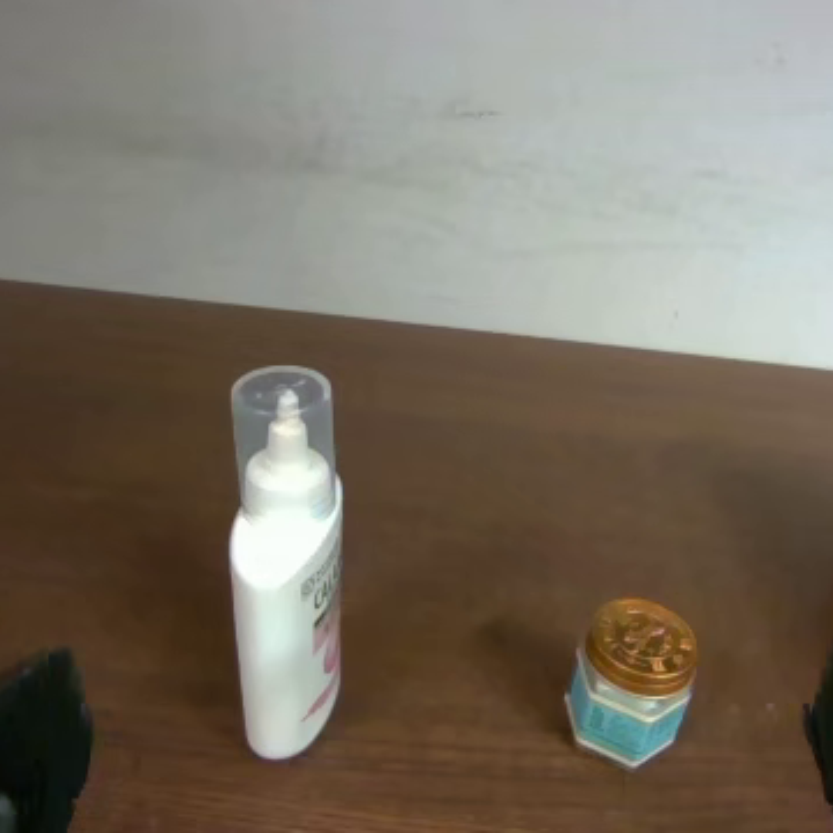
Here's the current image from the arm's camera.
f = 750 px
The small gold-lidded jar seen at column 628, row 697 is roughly 4.0 cm across.
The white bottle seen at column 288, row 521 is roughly 3.4 cm across.
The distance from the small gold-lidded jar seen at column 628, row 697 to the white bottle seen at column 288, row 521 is 13.5 cm.
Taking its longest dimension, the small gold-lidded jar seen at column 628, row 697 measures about 6.1 cm.
